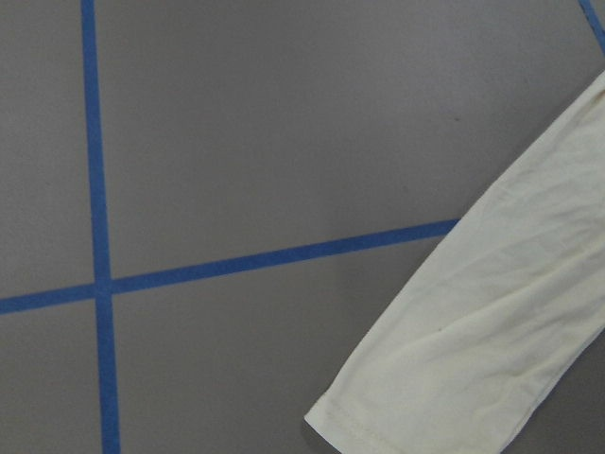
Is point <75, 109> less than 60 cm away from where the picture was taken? yes
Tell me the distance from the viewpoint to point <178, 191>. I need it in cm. 29.9 cm
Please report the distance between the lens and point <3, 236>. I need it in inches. 11.1 in
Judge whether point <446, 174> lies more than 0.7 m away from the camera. no
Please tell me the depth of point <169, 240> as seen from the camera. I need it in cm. 28.8 cm
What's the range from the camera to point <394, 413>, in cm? 26.0 cm
